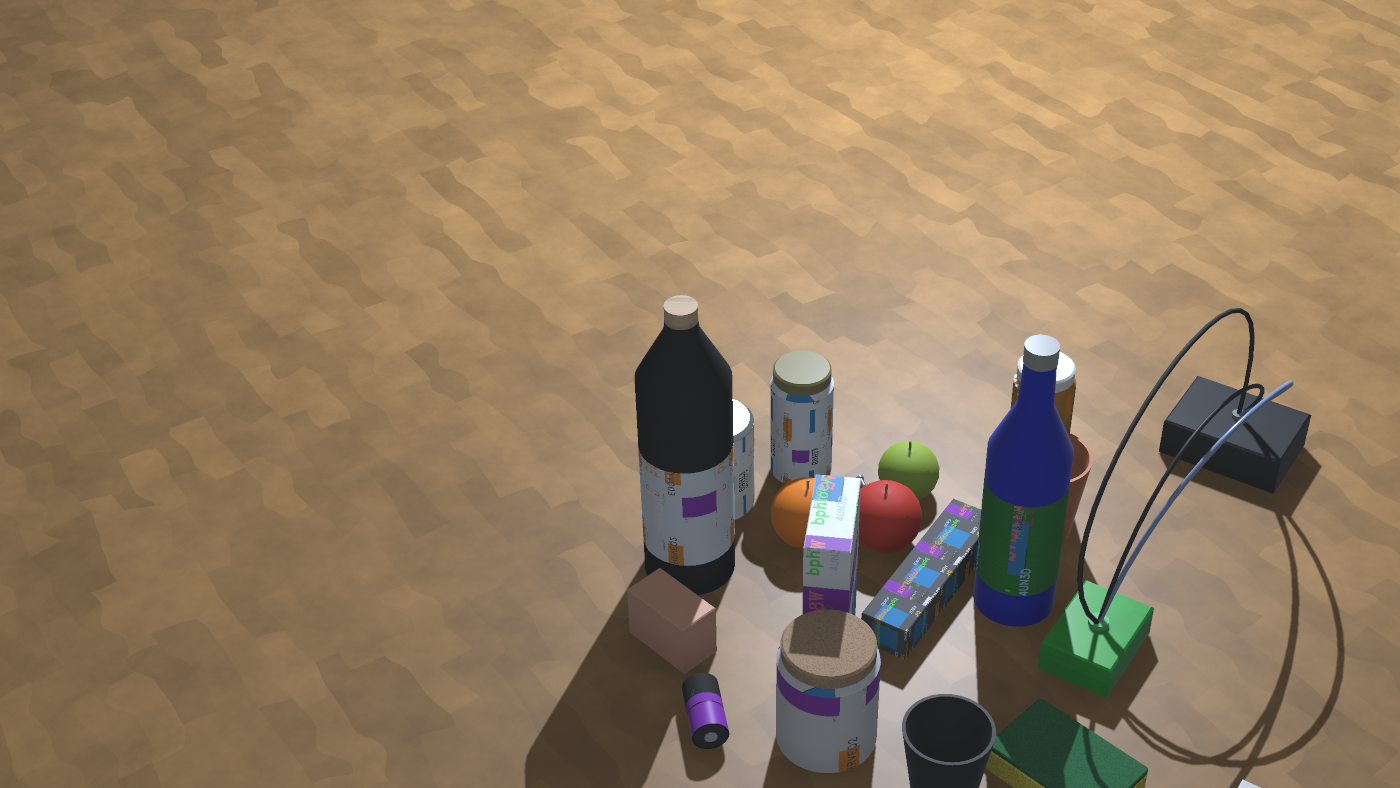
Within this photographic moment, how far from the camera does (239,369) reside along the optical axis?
82.39 inches

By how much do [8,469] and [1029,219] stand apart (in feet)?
3.955

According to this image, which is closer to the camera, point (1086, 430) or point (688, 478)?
point (688, 478)

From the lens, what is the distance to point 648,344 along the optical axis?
2.112 metres

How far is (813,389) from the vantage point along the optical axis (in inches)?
72.27

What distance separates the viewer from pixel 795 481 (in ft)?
6.008

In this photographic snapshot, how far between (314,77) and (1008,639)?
1364 mm

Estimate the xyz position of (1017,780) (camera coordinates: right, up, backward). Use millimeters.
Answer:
(269, -328, -1598)

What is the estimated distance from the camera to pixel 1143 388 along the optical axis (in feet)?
6.662

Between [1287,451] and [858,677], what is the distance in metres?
0.584

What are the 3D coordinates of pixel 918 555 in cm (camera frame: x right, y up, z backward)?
(20.7, -15.3, -178.2)

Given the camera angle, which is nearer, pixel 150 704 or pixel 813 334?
pixel 150 704

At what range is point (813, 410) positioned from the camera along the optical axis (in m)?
1.849

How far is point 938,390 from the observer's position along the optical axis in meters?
2.036

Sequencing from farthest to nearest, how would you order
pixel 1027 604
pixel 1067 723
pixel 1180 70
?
pixel 1180 70, pixel 1027 604, pixel 1067 723

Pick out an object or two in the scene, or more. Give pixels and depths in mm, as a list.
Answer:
- battery [705, 711]: 1641 mm

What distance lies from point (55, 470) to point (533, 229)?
25.23 inches

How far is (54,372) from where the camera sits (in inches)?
82.52
